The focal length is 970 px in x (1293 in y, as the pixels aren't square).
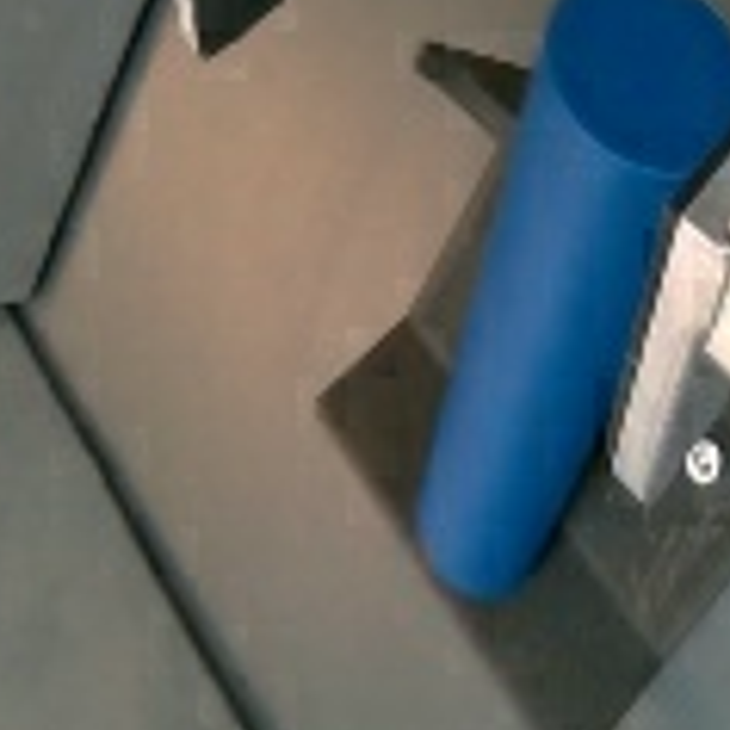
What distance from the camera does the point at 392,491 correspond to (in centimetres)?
30.9

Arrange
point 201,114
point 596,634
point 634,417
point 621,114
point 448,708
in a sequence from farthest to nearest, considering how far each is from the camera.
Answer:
point 201,114 > point 448,708 > point 596,634 > point 621,114 > point 634,417

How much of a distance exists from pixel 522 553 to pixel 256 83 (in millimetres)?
178

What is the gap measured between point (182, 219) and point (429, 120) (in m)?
0.121

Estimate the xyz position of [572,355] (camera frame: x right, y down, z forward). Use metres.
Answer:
(0.044, -0.002, 0.206)

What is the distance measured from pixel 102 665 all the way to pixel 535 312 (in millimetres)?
266

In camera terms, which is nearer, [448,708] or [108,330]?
[448,708]

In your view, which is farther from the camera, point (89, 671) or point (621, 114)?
point (89, 671)

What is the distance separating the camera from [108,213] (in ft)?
1.389

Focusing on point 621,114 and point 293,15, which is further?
point 293,15

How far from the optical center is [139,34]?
1.330ft

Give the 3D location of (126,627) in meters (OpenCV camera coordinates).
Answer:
(-0.100, 0.083, 0.407)

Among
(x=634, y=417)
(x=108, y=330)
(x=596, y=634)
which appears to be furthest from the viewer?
(x=108, y=330)

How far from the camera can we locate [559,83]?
17.4 centimetres

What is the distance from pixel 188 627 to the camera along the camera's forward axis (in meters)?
0.414

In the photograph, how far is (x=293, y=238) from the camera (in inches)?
14.43

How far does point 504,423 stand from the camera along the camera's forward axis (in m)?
0.231

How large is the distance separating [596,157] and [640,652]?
0.522 feet

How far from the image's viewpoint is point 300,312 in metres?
0.368

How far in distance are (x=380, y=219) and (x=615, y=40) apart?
0.170m

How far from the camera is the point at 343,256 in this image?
0.354m

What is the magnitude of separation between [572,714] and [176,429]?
19.8cm

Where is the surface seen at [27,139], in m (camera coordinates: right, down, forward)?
(-0.145, -0.073, 0.417)
